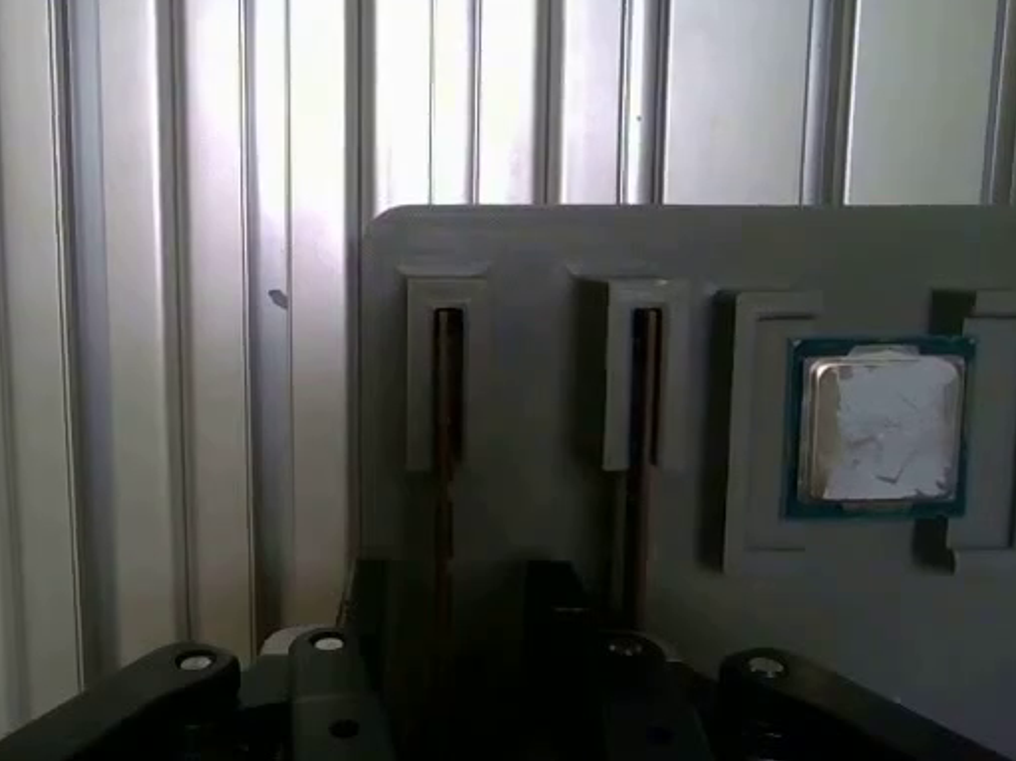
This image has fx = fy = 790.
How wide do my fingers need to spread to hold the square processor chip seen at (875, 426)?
3.5cm.

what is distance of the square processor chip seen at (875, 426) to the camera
15.3cm.

